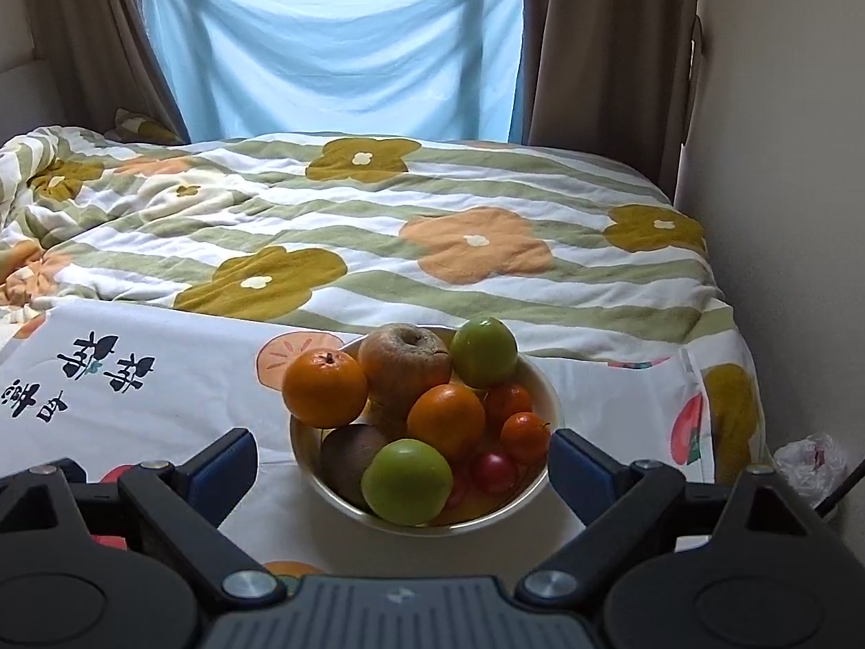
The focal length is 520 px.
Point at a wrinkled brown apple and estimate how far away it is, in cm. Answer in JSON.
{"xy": [404, 361], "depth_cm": 36.5}
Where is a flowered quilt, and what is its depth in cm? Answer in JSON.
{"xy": [343, 233], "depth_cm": 98.8}
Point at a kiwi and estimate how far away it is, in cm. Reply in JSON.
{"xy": [347, 451], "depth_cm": 33.5}
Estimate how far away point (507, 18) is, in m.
1.38
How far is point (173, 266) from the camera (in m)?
0.95
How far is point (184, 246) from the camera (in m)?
1.00
